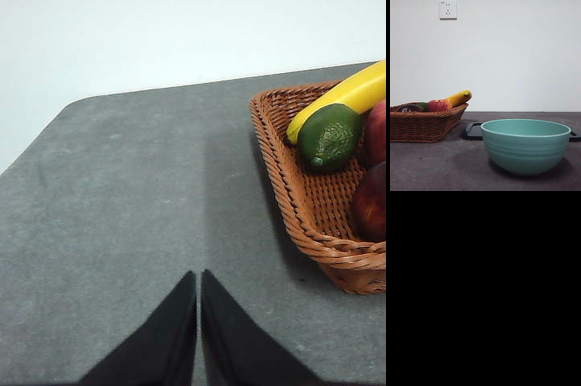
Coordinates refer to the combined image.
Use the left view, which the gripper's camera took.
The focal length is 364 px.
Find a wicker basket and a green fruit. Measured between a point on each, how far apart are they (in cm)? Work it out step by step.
Wicker basket: pixel (314, 230), depth ~ 22.1 cm
Green fruit: pixel (330, 137), depth ~ 33.2 cm
Offset across the image ~ 8.8 cm
Depth offset = 33.2 - 22.1 = 11.1 cm
Straight-line distance = sqrt(offset across the image**2 + depth offset**2) = sqrt(8.8**2 + 11.1**2) = 14.2 cm
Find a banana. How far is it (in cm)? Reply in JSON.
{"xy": [374, 82], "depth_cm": 37.6}
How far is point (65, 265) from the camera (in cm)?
31.2
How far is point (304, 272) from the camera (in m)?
0.273
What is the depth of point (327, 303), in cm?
24.8
